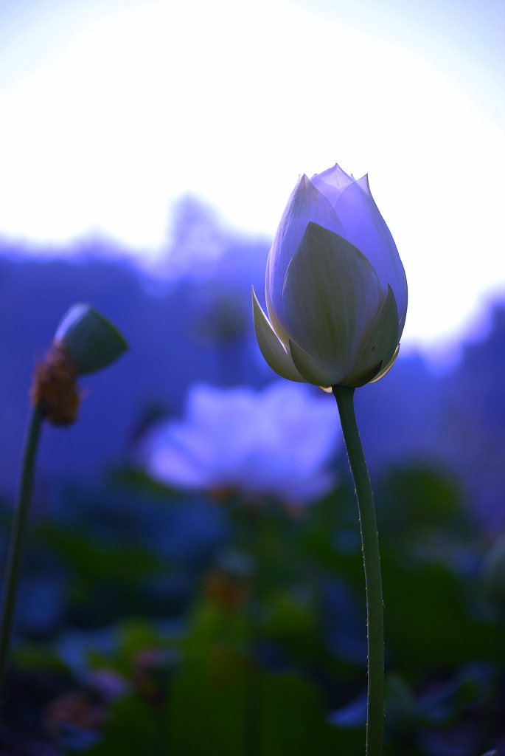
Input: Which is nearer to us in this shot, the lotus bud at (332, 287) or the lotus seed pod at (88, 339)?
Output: the lotus bud
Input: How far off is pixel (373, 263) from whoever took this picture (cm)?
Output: roughly 37.5 centimeters
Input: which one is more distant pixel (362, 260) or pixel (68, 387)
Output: pixel (68, 387)
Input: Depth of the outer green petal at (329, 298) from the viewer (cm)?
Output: roughly 36.3 centimeters
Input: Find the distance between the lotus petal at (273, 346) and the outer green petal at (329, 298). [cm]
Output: roughly 3.8 centimeters
